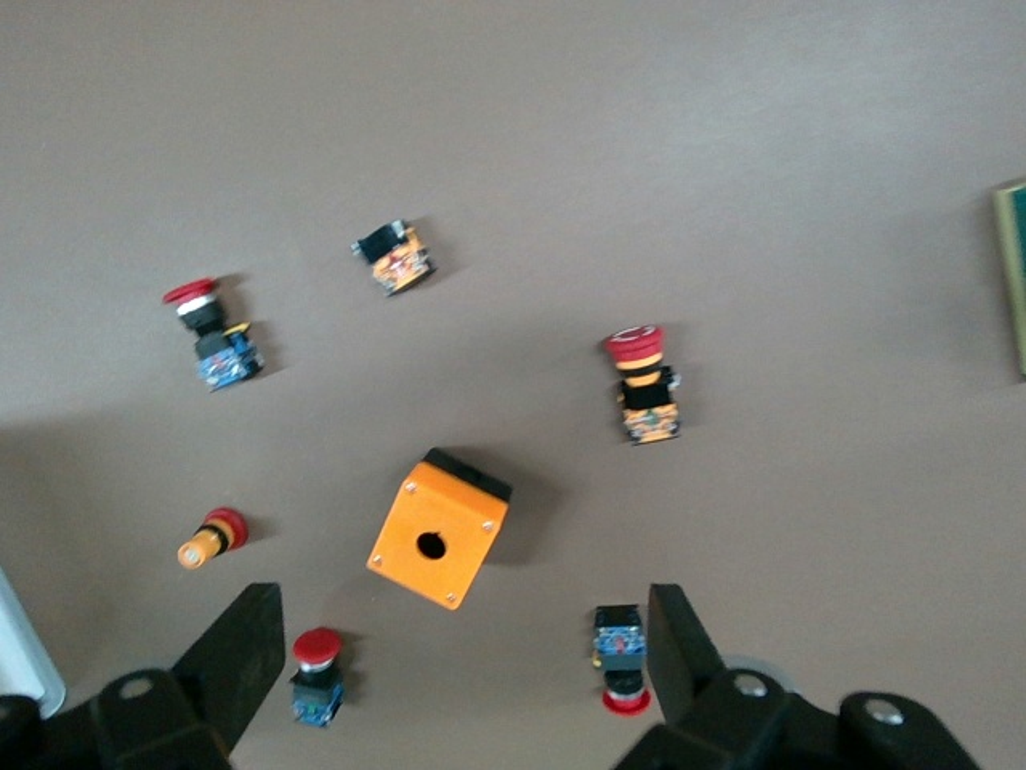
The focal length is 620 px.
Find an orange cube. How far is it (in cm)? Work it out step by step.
Location: (438, 528)
Edge pixels: (410, 588), (471, 466)
Span in the image = √((471 − 410)² + (588 − 466)²) = 136 px
True span ≈ 9.6 cm
Distance = focal length × true span / span in the image = 620 × 9.6 / 136 = 43.8 cm
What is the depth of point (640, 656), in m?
0.469
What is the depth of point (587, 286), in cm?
42.8
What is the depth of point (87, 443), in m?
0.526
